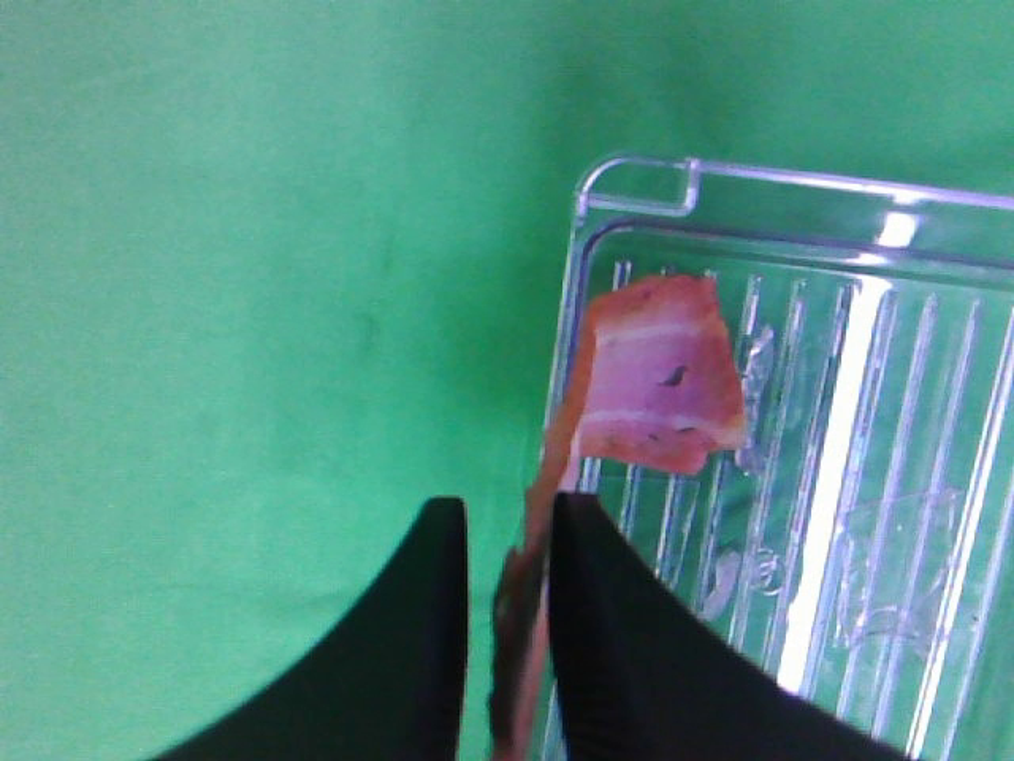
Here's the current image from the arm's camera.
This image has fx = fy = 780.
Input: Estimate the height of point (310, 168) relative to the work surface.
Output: Its height is 0.000 metres.
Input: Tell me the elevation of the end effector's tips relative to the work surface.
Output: I'd estimate 0.079 metres.
